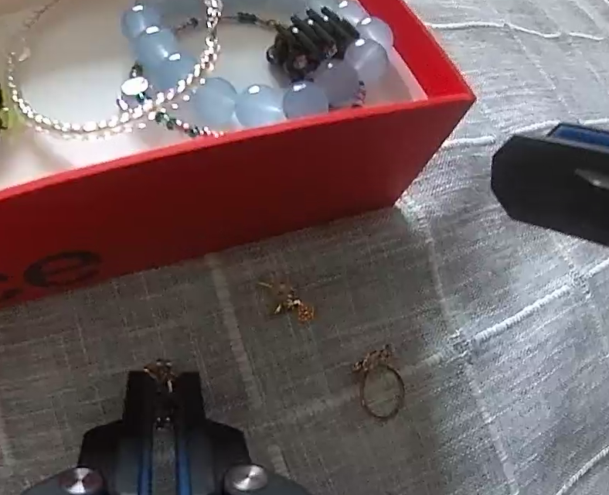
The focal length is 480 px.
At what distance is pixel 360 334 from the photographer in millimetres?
142

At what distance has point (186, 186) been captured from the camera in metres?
0.097

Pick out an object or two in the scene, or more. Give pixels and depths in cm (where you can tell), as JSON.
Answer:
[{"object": "small gold trinket", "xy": [160, 373]}, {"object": "red cardboard box", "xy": [104, 199], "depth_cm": 8.8}]

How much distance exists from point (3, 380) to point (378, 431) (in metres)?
0.108

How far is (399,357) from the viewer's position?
143 millimetres

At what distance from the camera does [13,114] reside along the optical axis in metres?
0.100

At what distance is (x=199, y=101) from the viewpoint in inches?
4.27

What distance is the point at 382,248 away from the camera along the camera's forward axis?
0.508 feet

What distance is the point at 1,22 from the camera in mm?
108

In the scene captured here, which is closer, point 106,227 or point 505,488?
point 106,227

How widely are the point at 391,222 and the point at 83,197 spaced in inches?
4.08

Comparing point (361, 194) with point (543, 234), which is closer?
point (361, 194)

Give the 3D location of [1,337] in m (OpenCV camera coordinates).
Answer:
(-0.083, 0.025, 0.111)

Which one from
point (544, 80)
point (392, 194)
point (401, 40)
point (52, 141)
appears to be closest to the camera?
point (52, 141)

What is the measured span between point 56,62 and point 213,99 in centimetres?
4.6

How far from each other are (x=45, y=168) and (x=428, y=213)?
124mm

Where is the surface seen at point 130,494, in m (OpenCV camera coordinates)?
(-0.028, 0.043, 0.070)

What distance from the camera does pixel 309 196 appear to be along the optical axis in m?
0.128
